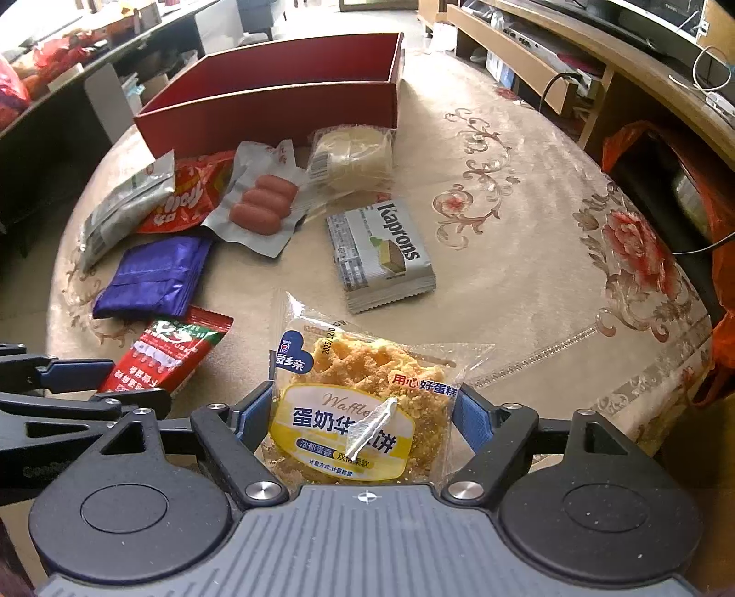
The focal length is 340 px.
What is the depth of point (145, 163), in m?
0.325
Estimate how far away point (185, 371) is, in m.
0.170
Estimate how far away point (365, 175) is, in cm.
23.3
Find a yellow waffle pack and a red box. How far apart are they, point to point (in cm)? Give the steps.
Yellow waffle pack: at (361, 409), depth ≈ 11.8 cm
Red box: at (271, 92), depth ≈ 24.5 cm
Offset in the image plane ≈ 23.8 cm
Depth offset = 24.5 − 11.8 = 12.7 cm
Straight-line distance = √(offset in the image plane² + depth offset²) = √(23.8² + 12.7²) = 27.0 cm
